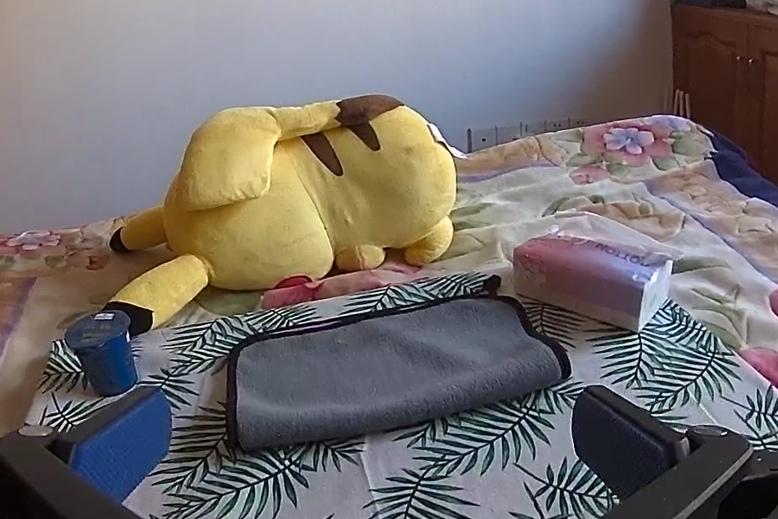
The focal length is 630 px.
Seen by the camera, which item is not farther right, the yellow plush toy at <304, 203> or the small blue cup at <107, 350>? Return JSON. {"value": "the small blue cup"}
After rotating the image a quarter turn to the left, would the small blue cup at <107, 350> sit below or above the yellow plush toy at <304, 203>? Return JSON. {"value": "below"}
Sliding the camera sideways to get the pink tissue pack at <589, 283> out of the shot quickest, which way should it move, right or left? Return JSON. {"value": "left"}
Sweeping your gaze down the frame from its upper edge, which would you notice first, the small blue cup at <107, 350> or the yellow plush toy at <304, 203>? Return JSON. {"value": "the yellow plush toy"}
If a loop walks image rows from top to bottom, which of the small blue cup at <107, 350> or the yellow plush toy at <304, 203> does it hit last? Return JSON. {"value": "the small blue cup"}
